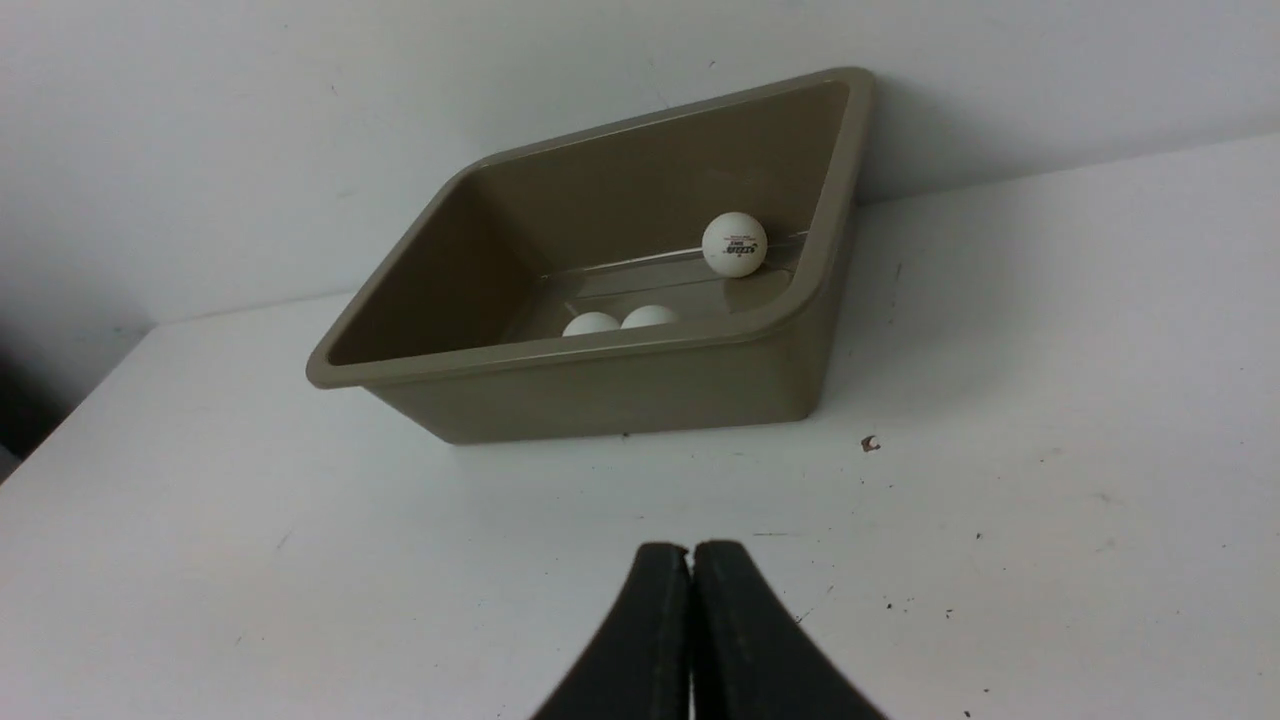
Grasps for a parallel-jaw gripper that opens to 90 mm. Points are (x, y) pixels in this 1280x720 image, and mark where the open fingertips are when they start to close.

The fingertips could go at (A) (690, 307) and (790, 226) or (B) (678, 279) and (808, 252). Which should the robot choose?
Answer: B

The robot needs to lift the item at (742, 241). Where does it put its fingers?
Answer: [[698, 270], [787, 256]]

